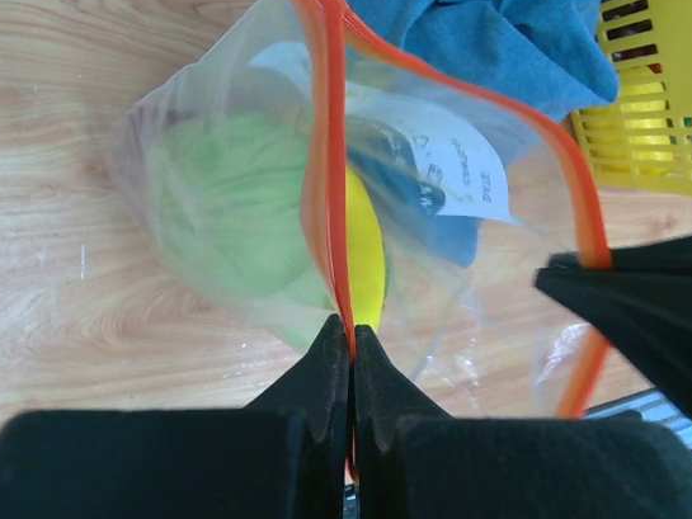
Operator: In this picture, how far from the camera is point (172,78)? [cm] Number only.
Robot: 32.5
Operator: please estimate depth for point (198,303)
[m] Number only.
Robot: 0.355
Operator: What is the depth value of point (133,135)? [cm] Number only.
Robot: 31.9
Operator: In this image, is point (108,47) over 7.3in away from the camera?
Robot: yes
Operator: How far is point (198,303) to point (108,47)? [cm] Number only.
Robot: 17.6
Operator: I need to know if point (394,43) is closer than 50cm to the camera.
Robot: yes
